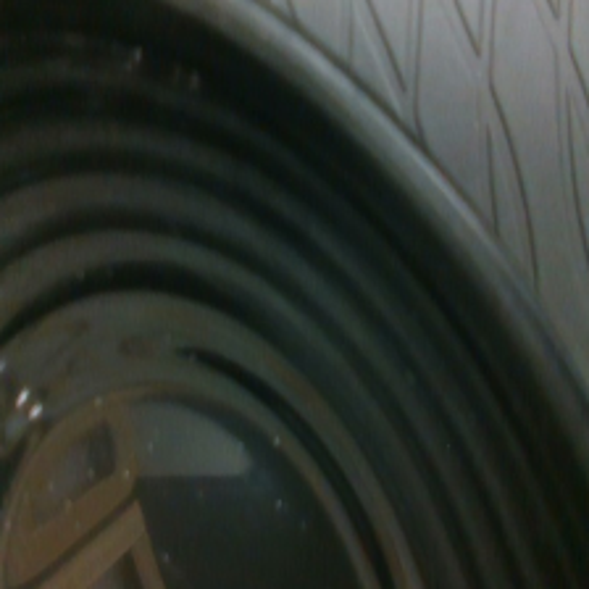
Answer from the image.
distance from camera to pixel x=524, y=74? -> ~3.4 in
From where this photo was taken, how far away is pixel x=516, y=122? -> ~3.4 in
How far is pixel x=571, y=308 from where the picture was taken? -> ~3.4 in
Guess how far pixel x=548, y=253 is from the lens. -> ~3.4 in
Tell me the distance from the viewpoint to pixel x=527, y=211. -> ~3.4 in
